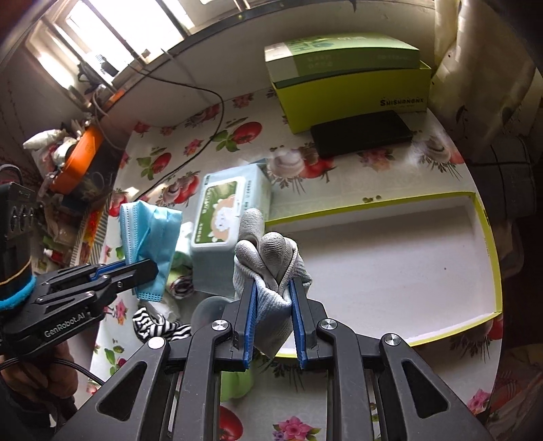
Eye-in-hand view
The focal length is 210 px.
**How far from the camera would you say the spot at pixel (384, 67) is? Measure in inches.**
Around 8.1 in

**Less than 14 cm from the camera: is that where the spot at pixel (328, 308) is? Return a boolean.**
False

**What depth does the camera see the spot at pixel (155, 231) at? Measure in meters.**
Around 0.152 m

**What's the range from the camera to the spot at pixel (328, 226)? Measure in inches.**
Around 9.9 in

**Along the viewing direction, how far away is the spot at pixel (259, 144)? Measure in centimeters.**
Around 36.0 cm

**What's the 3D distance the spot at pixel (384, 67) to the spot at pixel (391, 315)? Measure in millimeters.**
Around 340 mm

